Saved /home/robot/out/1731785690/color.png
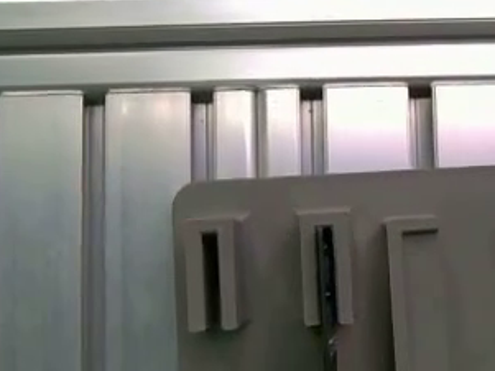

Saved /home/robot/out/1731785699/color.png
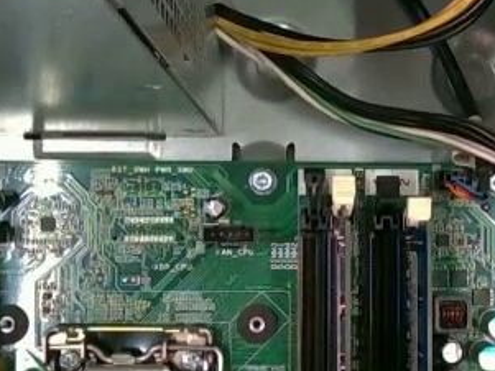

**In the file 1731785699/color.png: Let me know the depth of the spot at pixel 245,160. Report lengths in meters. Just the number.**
0.211

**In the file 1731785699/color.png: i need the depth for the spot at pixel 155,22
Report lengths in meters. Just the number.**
0.110

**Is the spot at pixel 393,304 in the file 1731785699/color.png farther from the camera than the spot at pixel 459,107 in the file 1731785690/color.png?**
no

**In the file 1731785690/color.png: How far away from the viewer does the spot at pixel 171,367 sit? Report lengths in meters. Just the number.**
0.228

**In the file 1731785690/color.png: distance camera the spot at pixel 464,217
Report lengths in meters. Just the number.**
0.218

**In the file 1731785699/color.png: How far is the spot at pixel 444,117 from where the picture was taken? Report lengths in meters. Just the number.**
0.197

